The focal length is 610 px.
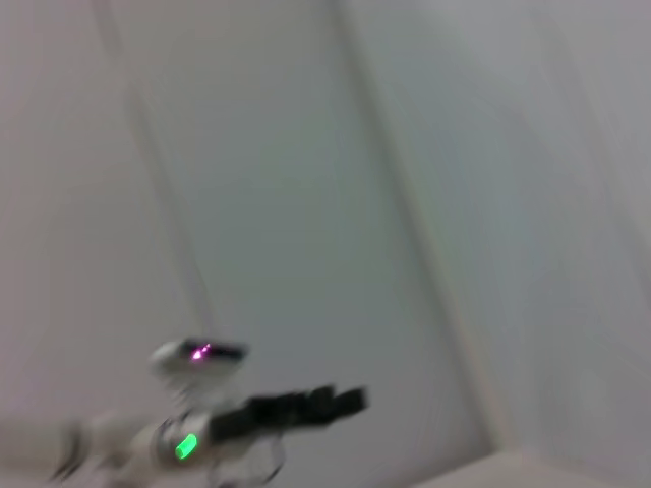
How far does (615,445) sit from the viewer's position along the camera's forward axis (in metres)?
0.720

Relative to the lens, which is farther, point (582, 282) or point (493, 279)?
point (493, 279)

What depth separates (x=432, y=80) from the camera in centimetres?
81.9

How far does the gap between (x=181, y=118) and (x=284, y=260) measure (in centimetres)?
24.9

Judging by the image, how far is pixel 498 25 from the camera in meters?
0.677

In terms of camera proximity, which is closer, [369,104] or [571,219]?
[571,219]

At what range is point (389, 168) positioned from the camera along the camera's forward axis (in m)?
0.966

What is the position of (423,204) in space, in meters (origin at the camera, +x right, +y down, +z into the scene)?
(0.140, -0.063, 0.944)

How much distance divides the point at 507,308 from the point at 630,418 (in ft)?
0.666

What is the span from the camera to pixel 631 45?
1.751 ft

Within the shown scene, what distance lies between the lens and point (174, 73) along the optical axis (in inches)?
34.60

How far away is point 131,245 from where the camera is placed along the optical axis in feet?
2.761

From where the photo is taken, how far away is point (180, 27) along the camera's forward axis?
2.910ft

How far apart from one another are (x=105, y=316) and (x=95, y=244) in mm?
97

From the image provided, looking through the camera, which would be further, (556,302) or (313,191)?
(313,191)

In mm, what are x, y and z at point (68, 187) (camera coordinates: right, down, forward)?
(-350, -78, 825)

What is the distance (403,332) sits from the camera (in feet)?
3.111

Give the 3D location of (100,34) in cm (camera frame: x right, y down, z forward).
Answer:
(-31.8, -29.1, 85.2)

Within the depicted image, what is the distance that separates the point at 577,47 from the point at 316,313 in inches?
19.78

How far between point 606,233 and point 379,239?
0.382 m

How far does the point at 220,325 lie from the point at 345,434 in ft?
0.804
